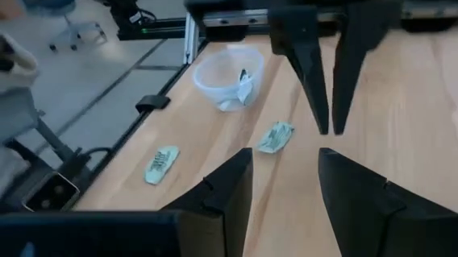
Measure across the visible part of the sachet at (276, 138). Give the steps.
Actual size ≈ 3.1 cm
Edges: (266, 131), (285, 145)
Size in pixels = √((285 − 266)² + (145 − 131)²) = 24 px
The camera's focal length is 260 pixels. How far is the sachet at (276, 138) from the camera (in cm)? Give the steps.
Depth = focal length × actual size ÷ size in pixels = 260 × 3.1 ÷ 24 = 33.6 cm
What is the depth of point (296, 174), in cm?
28.6
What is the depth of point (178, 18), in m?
0.65
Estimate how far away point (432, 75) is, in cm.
36.1
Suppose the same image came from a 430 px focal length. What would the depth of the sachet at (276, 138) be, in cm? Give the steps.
Depth = focal length × actual size ÷ size in pixels = 430 × 3.1 ÷ 24 = 55.5 cm
